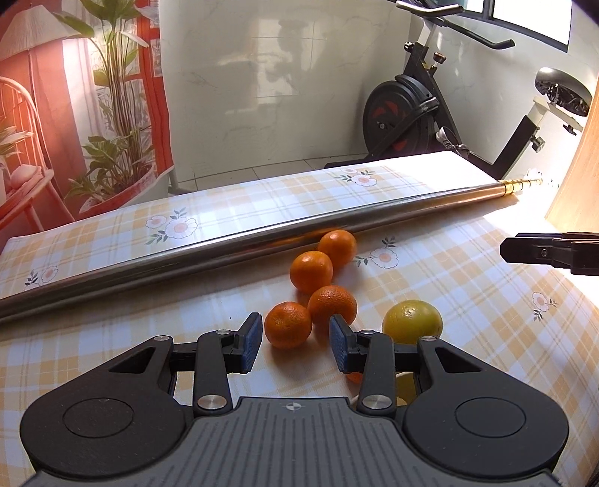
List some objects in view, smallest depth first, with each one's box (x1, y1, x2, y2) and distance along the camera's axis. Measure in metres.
1. green citrus fruit: [382, 300, 443, 345]; 0.186 m
2. orange fruit: [264, 302, 312, 349]; 0.195 m
3. orange fruit: [308, 285, 357, 332]; 0.205 m
4. orange fruit: [289, 251, 333, 294]; 0.229 m
5. orange fruit: [317, 230, 357, 269]; 0.255 m
6. metal pole: [0, 179, 542, 323]; 0.256 m
7. green potted plant: [54, 0, 155, 218]; 0.767 m
8. black exercise bike: [325, 0, 592, 179]; 1.025 m

